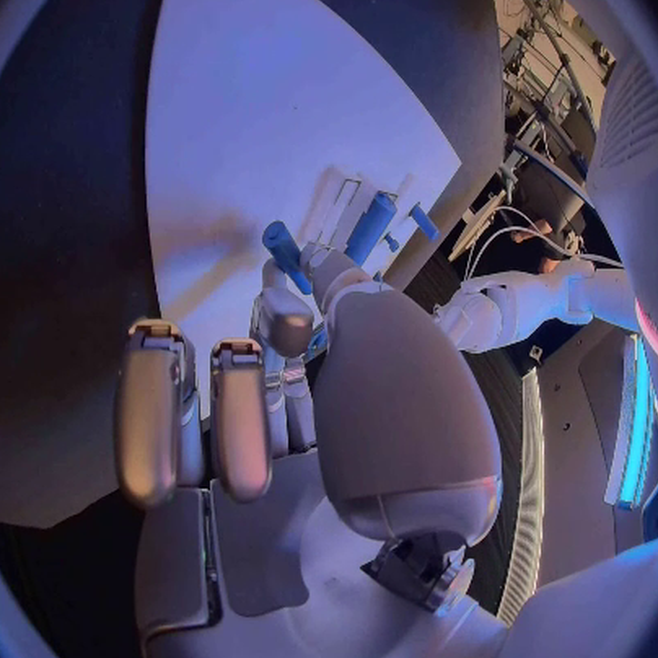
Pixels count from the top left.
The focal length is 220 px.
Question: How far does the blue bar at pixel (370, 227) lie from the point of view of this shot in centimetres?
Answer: 17.0

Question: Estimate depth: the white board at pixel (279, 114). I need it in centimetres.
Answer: 8.1

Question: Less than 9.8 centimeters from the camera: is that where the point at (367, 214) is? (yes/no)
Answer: No.

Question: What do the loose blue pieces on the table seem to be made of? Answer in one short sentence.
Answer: They look like they are made of plastic.

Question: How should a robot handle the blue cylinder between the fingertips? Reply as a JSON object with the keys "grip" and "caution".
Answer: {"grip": "pinch it firmly on opposite sides with the thumb and a finger", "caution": "keep the pressure steady so the round sides don't slip, and avoid knocking the nearby pieces"}

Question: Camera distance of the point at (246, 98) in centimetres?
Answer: 6.6

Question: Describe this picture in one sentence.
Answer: A robot hand with jointed fingers pinches a blue cylinder above a pale tabletop where a few other blue pieces lie, with cluttered equipment in the background.

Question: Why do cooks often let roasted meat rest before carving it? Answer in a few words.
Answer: So it keeps more juice

